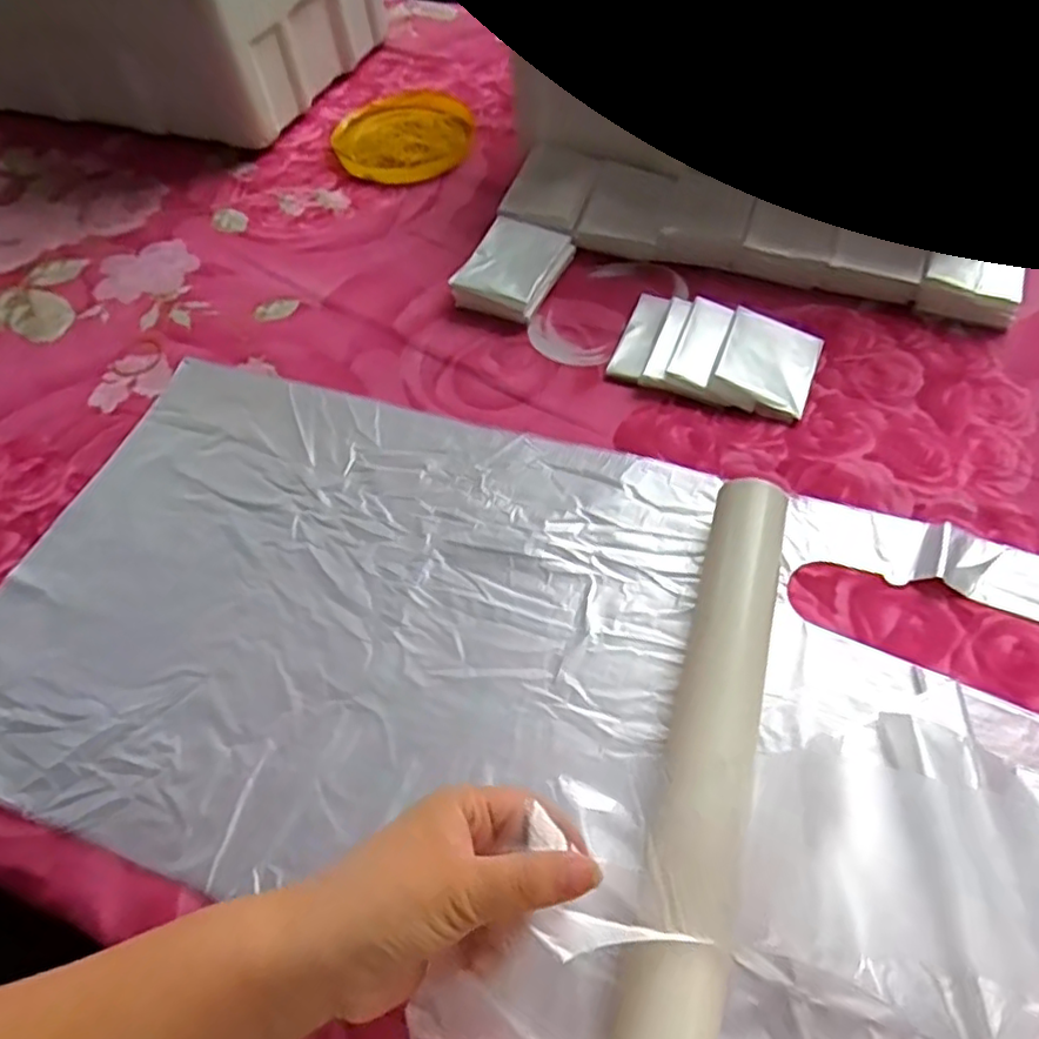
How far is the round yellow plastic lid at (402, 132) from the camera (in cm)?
69.4
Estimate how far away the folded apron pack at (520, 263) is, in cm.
55.9
